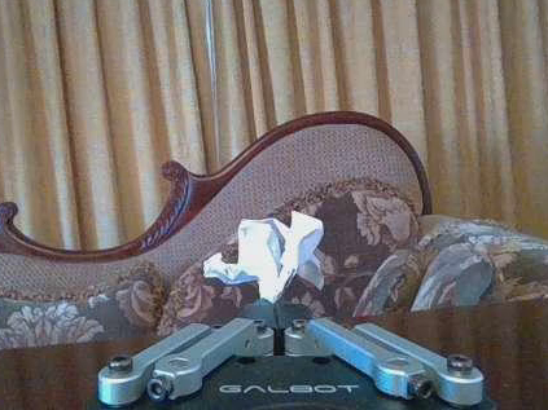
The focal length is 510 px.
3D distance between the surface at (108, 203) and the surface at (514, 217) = 1.7m
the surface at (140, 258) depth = 1.6m
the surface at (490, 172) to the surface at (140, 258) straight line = 1.5m
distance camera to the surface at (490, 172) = 2.2m
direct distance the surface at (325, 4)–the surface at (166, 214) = 1.2m
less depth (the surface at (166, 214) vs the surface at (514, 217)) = the surface at (166, 214)
